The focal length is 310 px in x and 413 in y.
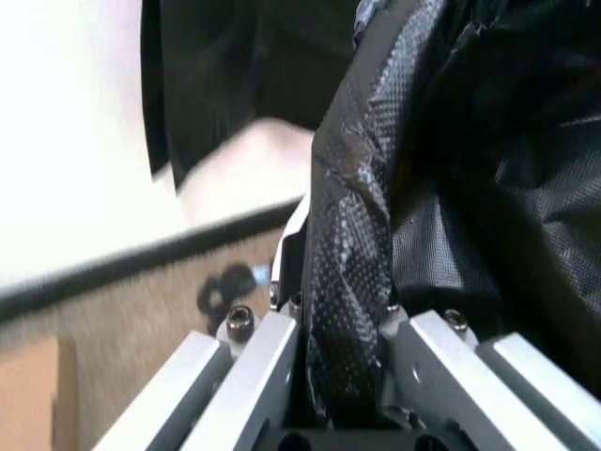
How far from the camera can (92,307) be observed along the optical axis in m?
0.512

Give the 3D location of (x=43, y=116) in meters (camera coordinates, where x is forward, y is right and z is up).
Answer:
(0.344, -0.292, 0.095)

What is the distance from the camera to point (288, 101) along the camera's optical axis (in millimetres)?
463

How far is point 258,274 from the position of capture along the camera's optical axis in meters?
0.601

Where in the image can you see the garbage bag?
[451,188]

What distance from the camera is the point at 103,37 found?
1.081 feet

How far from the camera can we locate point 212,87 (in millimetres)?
353

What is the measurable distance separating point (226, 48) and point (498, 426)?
1.185 feet

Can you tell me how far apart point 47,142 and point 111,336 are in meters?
0.250

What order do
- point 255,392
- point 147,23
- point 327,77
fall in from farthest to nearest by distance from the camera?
point 327,77, point 147,23, point 255,392

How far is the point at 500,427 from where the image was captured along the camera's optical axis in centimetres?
5.7

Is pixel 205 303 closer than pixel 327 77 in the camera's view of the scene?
No

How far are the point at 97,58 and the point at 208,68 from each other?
0.419ft

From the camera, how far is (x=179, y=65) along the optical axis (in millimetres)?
293

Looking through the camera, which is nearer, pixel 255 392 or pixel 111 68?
pixel 255 392

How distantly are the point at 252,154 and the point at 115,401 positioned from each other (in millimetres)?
355

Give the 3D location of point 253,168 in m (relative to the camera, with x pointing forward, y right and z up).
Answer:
(0.542, -0.081, 0.078)

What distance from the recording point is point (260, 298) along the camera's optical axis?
575 mm
